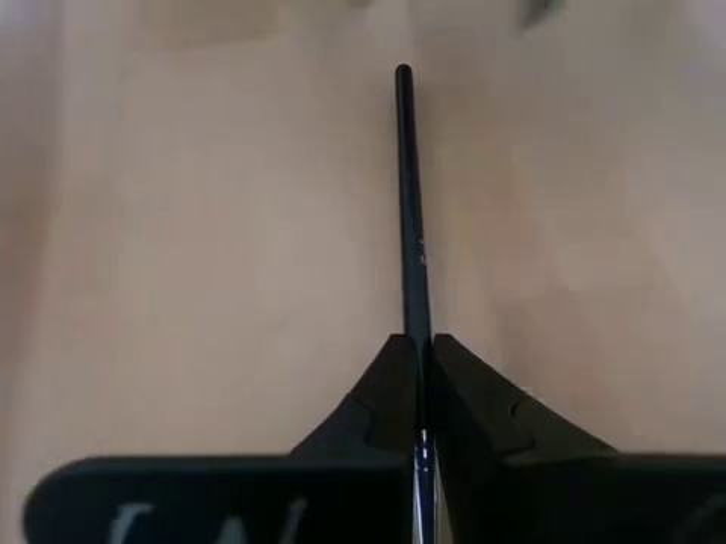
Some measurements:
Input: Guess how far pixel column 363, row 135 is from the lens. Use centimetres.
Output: Its depth is about 12.4 centimetres.
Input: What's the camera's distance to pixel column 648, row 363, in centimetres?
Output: Pixel column 648, row 363 sits about 10.0 centimetres away.
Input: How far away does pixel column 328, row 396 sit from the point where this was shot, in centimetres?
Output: About 9.8 centimetres from the camera.
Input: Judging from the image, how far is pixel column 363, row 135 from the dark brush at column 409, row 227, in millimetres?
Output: Straight line: 29 millimetres.
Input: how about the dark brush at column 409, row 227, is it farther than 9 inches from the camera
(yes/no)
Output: No
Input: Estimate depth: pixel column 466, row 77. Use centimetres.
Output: 13.2 centimetres or so.
